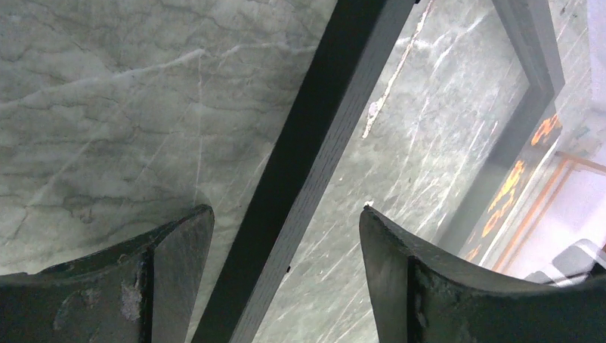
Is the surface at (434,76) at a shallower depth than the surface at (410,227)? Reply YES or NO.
YES
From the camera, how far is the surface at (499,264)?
~80.8 centimetres
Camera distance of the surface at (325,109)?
~15.2 centimetres
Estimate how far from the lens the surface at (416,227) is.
~34.0 centimetres
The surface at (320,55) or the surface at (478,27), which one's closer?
the surface at (320,55)
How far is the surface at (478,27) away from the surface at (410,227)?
~18.7 centimetres
